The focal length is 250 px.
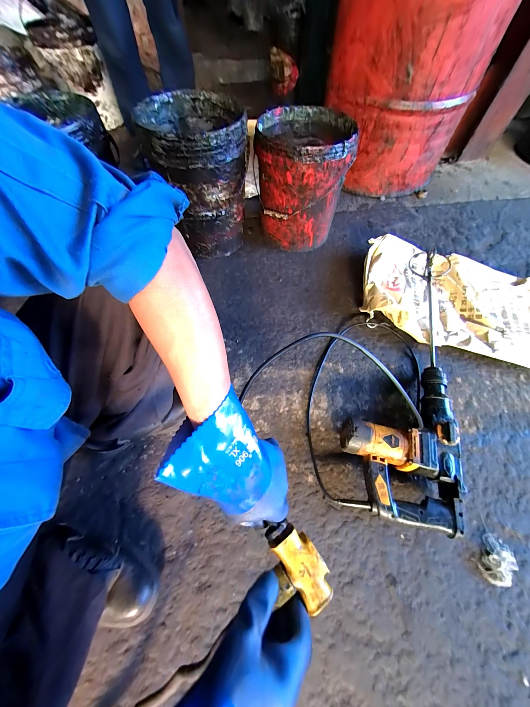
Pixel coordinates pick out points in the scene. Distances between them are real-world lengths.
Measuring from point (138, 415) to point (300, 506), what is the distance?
1.332ft

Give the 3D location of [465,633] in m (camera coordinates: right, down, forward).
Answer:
(0.372, 0.520, 0.461)

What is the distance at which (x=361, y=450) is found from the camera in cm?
55.0

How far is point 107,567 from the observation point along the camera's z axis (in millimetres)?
453

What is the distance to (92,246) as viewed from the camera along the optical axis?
0.192m

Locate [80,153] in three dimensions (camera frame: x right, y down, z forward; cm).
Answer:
(-13.8, -15.0, 18.6)

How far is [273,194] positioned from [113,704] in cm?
119.9

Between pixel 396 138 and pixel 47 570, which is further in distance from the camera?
pixel 396 138

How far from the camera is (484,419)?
2.151 ft

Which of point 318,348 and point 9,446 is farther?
point 318,348

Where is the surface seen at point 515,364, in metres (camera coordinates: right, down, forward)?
(0.710, 0.032, 0.704)

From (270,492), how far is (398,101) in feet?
4.295

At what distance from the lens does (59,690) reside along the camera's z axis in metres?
0.294

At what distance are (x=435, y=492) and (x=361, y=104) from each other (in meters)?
1.299

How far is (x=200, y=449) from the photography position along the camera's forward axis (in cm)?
25.1

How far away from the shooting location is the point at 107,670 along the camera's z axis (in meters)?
0.437

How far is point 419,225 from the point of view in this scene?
106.8 cm

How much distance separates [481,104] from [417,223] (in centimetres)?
73.4

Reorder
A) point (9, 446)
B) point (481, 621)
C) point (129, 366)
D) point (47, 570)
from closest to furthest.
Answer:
point (9, 446) → point (129, 366) → point (47, 570) → point (481, 621)

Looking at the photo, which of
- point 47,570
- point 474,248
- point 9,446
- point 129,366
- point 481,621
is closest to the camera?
point 9,446

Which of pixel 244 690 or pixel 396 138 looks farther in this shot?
pixel 396 138

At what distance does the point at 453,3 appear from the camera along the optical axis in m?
0.715

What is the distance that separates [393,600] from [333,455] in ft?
0.908
